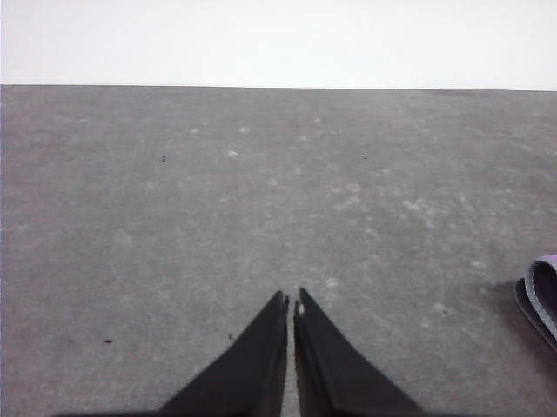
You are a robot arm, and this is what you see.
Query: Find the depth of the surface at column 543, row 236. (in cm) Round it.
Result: Roughly 36 cm
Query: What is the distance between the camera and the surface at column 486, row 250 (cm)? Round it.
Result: Roughly 34 cm
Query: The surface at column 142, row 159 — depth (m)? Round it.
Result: Roughly 0.45 m
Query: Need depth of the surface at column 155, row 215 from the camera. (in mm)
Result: Roughly 361 mm
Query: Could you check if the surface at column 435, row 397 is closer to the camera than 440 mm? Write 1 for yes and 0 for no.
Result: 1
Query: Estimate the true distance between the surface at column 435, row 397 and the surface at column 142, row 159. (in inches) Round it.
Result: Roughly 15 in
